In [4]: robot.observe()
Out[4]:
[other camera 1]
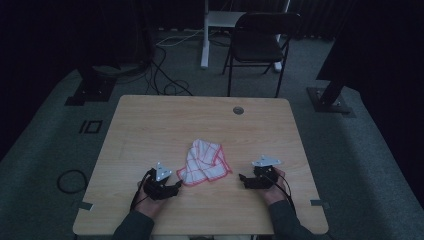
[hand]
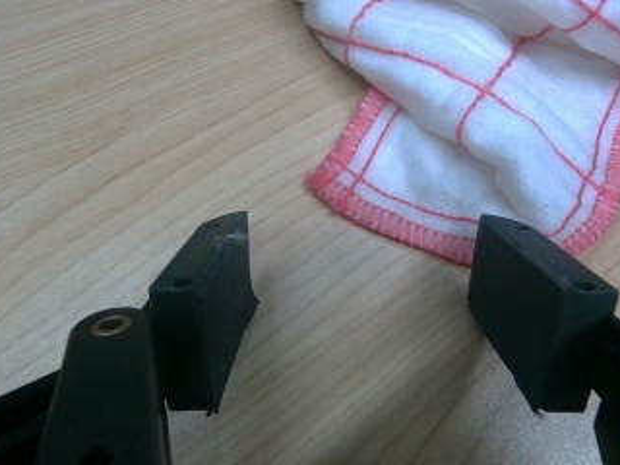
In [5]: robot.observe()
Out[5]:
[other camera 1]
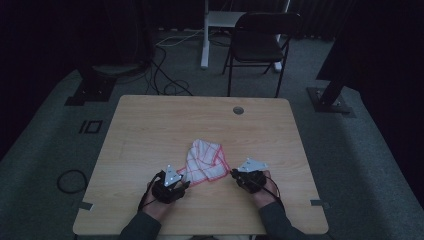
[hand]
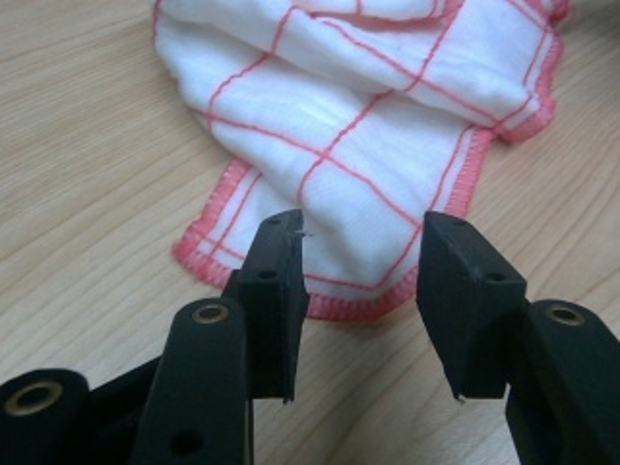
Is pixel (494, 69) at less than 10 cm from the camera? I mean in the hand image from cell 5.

No.

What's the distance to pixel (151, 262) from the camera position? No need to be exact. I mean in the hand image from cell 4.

Measured from the camera, pixel (151, 262) is 11 cm away.

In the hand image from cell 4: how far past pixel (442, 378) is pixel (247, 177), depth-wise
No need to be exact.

The extra depth of pixel (247, 177) over pixel (442, 378) is 3 cm.

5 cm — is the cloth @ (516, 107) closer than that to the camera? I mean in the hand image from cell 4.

No.

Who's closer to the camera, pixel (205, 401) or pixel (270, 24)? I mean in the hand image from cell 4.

Pixel (205, 401) and pixel (270, 24) differ in depth, and the closer of them is pixel (205, 401).

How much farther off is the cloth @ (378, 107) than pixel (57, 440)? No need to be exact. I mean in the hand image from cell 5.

The offset in depth of the cloth @ (378, 107) relative to pixel (57, 440) is 11 cm.

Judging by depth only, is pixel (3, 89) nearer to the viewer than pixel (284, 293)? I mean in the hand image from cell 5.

No.

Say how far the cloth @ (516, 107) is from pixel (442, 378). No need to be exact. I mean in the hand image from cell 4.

Taking depth into account, the cloth @ (516, 107) and pixel (442, 378) are 8 cm apart.

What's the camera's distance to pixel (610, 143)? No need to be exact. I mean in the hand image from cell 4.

As far as I can tell, pixel (610, 143) is 13 cm from the camera.

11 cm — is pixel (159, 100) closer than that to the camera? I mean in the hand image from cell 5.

No.

